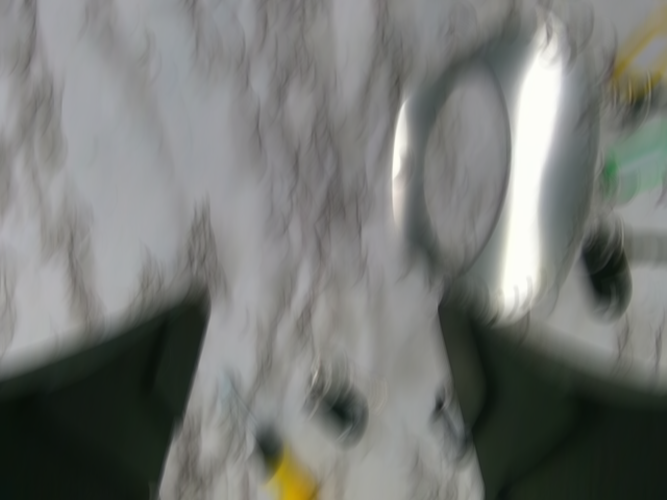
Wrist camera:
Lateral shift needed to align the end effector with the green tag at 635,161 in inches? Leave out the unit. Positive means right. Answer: +7.3
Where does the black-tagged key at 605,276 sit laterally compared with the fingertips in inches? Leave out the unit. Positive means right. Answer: +6.8
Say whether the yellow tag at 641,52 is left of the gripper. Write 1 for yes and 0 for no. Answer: 0
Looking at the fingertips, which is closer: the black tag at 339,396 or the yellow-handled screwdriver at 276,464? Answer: black tag
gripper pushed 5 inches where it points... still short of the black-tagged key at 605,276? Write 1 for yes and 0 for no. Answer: 0
